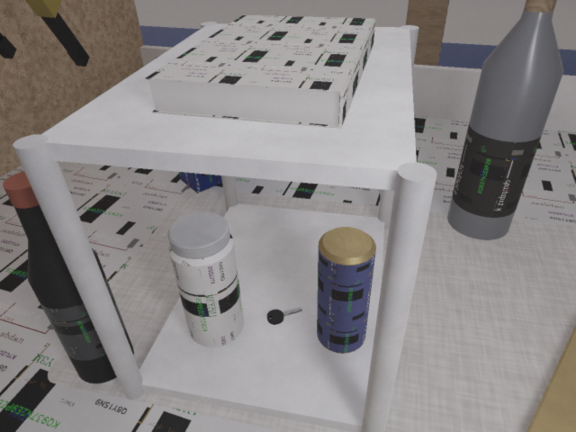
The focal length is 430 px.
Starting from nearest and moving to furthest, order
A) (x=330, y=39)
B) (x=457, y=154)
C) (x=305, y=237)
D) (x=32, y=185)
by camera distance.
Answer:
(x=32, y=185) → (x=330, y=39) → (x=305, y=237) → (x=457, y=154)

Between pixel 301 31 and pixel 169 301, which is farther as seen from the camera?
pixel 169 301

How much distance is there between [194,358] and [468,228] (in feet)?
1.361

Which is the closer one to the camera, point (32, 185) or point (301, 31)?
point (32, 185)

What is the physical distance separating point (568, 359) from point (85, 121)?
0.502m

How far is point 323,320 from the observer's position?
43.8 cm

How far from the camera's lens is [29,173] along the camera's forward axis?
28.1 centimetres

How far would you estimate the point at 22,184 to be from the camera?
0.333m

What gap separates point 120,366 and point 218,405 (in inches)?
4.02

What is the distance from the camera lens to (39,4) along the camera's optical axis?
0.452 metres

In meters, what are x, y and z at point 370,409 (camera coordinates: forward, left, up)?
(0.361, -0.069, -0.162)

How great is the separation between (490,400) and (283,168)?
339 millimetres

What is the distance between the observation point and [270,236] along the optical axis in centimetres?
62.1

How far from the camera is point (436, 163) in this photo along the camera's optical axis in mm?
801

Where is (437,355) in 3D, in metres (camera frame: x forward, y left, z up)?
(0.467, -0.162, -0.151)

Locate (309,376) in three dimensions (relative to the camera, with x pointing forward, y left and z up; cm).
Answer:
(43.6, -2.1, -16.2)

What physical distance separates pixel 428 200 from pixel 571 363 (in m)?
0.337

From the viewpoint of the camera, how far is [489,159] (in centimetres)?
55.3

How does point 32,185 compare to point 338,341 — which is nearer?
point 32,185

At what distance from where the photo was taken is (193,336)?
464mm

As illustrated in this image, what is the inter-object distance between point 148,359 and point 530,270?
0.486 metres

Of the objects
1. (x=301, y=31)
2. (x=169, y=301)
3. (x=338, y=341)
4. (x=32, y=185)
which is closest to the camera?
(x=32, y=185)

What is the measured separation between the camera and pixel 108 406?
43.1 centimetres
